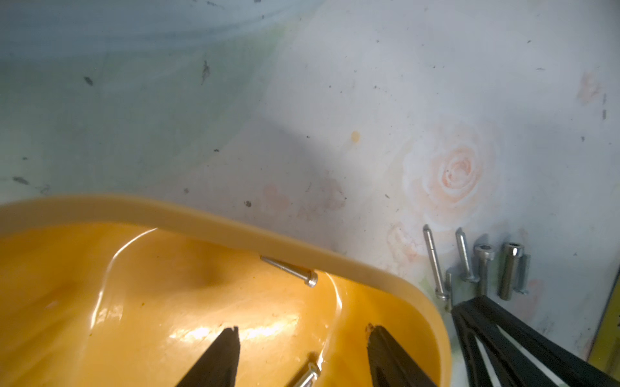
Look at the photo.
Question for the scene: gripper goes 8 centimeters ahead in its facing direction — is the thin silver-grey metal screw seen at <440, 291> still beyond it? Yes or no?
No.

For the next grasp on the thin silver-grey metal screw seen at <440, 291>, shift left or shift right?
Right.

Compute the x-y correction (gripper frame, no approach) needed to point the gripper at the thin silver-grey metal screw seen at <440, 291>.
Right by 10.7 centimeters, down by 4.3 centimeters.

